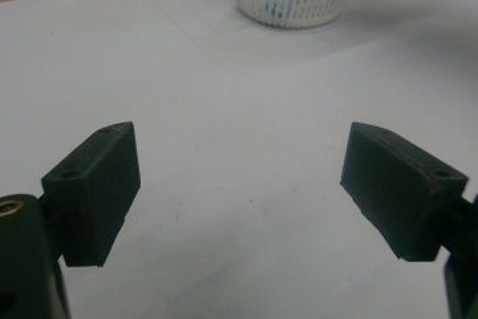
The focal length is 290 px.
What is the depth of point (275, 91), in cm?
23.4
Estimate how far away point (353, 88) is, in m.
0.244
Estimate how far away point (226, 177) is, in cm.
17.4
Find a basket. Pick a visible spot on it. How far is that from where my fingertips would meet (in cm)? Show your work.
Where the fingertips would meet: at (240, 147), depth ~ 10.8 cm
Basket: at (284, 13), depth ~ 28.9 cm
Ahead = object depth - fingertip depth = 28.9 - 10.8 = 18.1 cm
Right of the fingertips ~ 5.3 cm
Down from the fingertips ~ -14.2 cm
Total distance = sqrt(ahead**2 + right**2 + down**2) = sqrt(18.1**2 + 5.3**2 + (-14.2)**2) = 23.6 cm
